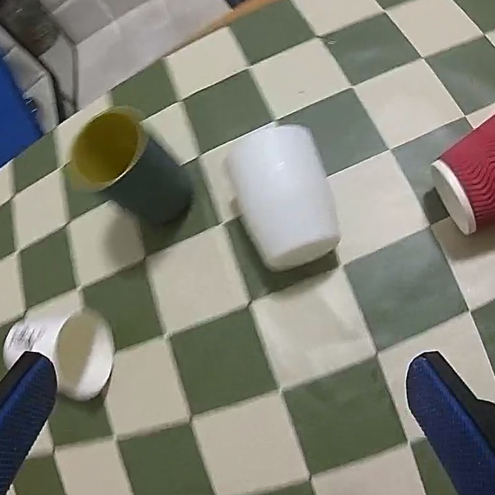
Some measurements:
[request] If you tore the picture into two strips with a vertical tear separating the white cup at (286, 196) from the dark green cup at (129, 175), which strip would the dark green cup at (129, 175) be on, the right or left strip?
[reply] left
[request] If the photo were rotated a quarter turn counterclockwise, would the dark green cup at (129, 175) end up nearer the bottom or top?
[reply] bottom
